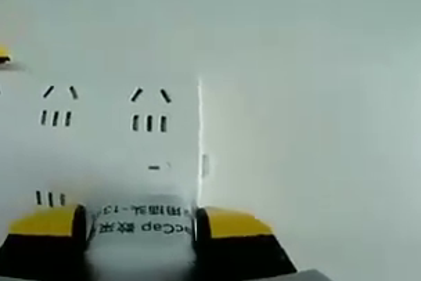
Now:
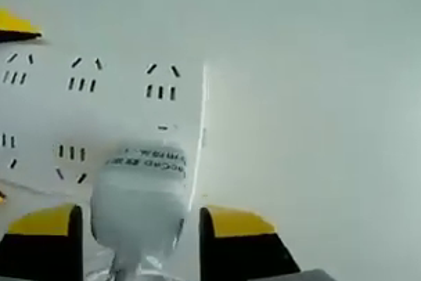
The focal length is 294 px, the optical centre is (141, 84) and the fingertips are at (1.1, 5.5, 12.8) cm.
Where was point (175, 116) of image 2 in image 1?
[168, 152]
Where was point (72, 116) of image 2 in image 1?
[47, 157]
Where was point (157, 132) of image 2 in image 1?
[147, 172]
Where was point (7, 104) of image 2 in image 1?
out of view
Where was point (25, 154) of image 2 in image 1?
[0, 200]
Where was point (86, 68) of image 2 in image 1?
[60, 98]
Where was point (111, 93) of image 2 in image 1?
[90, 127]
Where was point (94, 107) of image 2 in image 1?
[72, 144]
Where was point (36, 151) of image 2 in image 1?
[11, 198]
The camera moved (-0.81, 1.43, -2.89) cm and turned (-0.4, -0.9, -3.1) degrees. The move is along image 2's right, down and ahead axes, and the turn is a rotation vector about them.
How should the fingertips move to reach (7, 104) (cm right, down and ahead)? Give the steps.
Same point in image 1: out of view, so can't triangulate
Depth by eye: about 16.6 cm
Right of the camera: about -8.2 cm
Down from the camera: about 1.2 cm
From the fingertips = (right, down, depth) - fingertips = (-8.2, 1.2, 16.6) - (1.1, 5.5, 12.8) = (-9.3, -4.3, 3.8) cm
Between the fingers? no
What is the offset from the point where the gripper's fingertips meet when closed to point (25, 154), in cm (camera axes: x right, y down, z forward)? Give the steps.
Same point in image 1: (0, 200)
Lens distortion: too large to triangulate
Depth by eye: about 16.3 cm
Right of the camera: about -6.9 cm
Down from the camera: about 4.2 cm
From the fingertips = (right, down, depth) - fingertips = (-6.9, 4.2, 16.3) - (1.1, 5.5, 12.8) = (-8.0, -1.3, 3.5) cm
Between the fingers? no
